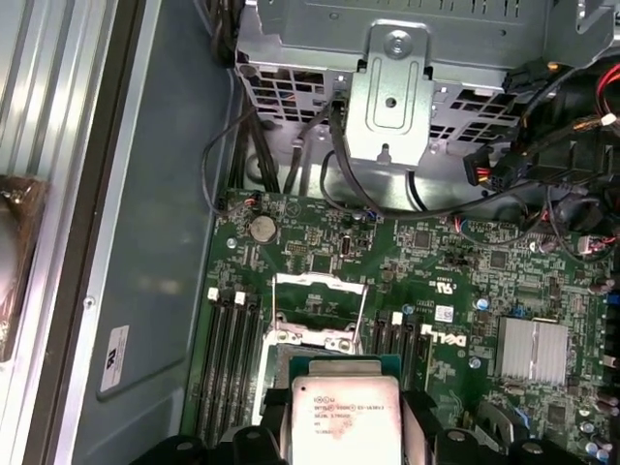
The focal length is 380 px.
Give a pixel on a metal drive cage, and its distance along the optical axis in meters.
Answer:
(392,87), 0.224 meters

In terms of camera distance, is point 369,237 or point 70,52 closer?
point 369,237

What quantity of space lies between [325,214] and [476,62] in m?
0.143

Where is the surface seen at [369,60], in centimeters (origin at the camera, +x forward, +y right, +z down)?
(22.7, 3.5, -10.6)

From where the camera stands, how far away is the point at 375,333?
0.283 metres

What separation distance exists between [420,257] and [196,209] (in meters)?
0.170

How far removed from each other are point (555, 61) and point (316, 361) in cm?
20.5

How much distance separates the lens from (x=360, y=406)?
0.466 ft

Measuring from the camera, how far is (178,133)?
0.735 feet

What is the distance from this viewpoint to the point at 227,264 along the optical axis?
301 mm

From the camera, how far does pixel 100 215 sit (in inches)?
6.12

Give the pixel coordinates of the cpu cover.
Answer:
(320, 282)

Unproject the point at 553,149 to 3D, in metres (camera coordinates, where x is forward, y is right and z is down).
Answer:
(0.221, 0.142, -0.051)

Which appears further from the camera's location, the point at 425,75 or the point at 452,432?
the point at 425,75

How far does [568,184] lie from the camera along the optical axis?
24.5 cm

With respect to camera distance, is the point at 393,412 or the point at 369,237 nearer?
the point at 393,412

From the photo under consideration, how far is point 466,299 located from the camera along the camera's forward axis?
0.288m

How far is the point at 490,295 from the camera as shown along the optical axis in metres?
0.287

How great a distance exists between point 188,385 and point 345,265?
152 millimetres
